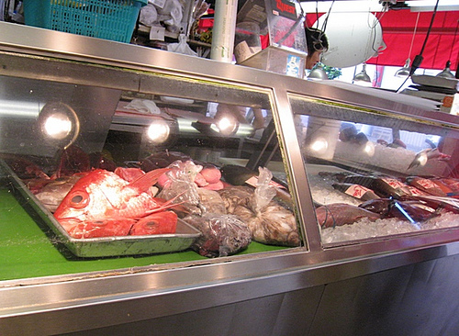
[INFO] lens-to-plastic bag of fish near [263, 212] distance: 6.9 feet
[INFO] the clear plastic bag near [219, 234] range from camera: 6.1 feet
